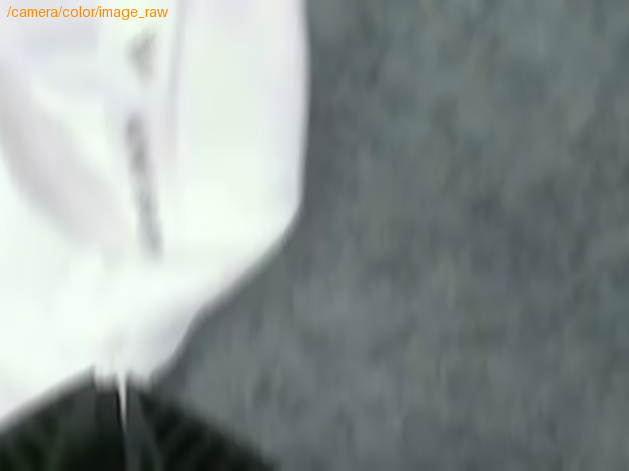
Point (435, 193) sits 0.176 meters from the camera.
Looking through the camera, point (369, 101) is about 0.168 meters away.
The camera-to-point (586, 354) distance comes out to 0.193 meters.
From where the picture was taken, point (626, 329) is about 0.192 meters away.
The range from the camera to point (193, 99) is 0.147 meters.
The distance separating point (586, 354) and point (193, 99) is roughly 0.095 meters.
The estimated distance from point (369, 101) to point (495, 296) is 0.046 meters.
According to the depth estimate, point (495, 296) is 0.185 meters from the camera.
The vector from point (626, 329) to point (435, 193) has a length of 0.048 meters.
